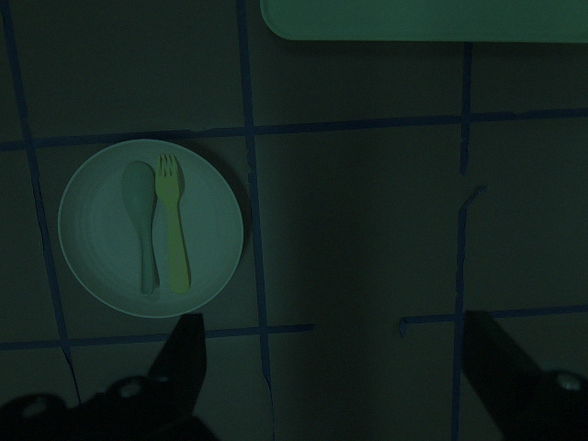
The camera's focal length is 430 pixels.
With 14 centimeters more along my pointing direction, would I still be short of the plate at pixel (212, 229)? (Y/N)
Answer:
Y.
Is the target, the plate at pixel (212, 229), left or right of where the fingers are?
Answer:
left
